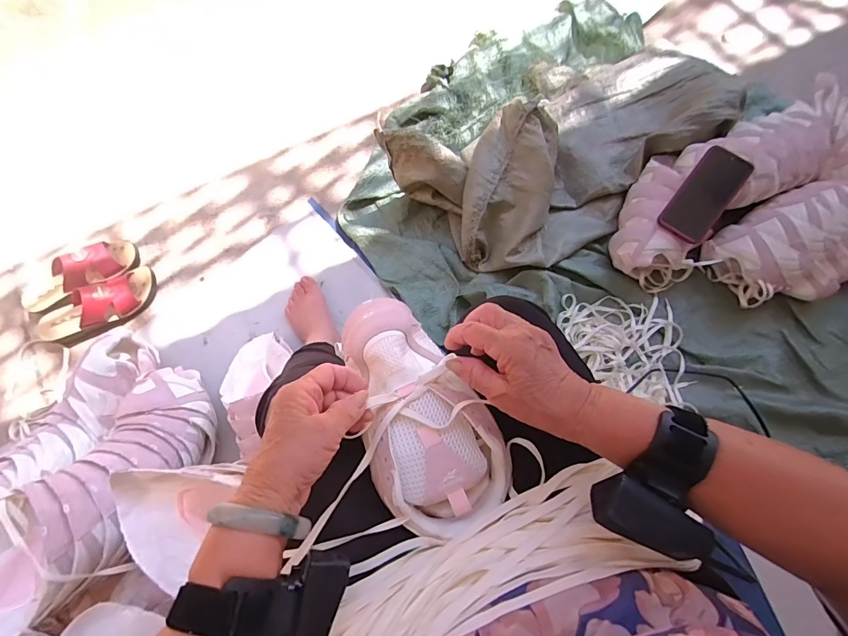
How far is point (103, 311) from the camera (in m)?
0.758
